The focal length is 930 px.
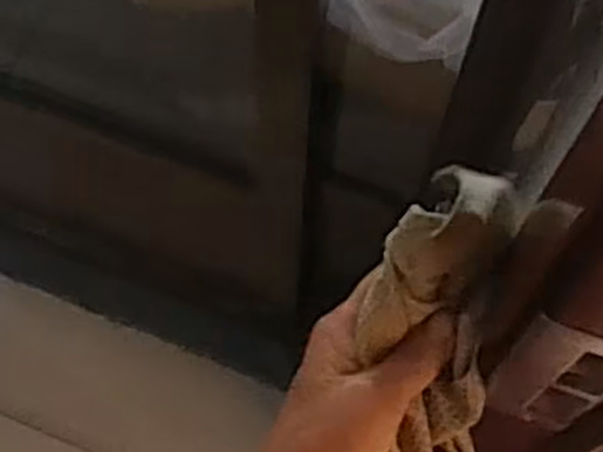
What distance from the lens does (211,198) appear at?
52.66 inches

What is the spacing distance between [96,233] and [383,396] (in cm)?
112.1

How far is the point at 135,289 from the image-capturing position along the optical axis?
1.480m

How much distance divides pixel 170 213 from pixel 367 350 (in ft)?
3.266

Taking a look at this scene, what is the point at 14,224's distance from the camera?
1524 mm

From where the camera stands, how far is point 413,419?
42.6 cm

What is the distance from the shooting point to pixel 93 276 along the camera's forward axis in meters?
1.509

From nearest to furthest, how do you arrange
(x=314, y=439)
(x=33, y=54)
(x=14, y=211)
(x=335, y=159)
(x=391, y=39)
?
(x=314, y=439) < (x=391, y=39) < (x=335, y=159) < (x=33, y=54) < (x=14, y=211)

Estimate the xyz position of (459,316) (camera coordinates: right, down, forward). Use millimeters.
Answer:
(70, 40, 418)

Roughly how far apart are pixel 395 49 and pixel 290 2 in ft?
0.473

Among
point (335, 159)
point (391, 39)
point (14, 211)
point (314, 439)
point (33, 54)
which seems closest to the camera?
point (314, 439)

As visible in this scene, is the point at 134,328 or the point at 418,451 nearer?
the point at 418,451

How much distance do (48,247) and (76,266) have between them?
58mm

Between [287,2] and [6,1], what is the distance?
2.566ft

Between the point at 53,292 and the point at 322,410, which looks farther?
the point at 53,292

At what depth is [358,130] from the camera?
0.932 metres

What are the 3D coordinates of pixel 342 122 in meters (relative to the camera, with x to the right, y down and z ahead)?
(0.041, -0.104, 0.936)

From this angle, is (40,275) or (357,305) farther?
(40,275)

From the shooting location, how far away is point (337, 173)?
38.70 inches

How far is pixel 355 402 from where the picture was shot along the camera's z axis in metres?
0.403

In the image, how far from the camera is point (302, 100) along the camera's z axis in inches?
28.41

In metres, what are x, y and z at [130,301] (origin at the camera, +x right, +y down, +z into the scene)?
(-0.271, 0.120, 1.489)

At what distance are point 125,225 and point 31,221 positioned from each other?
0.593 feet
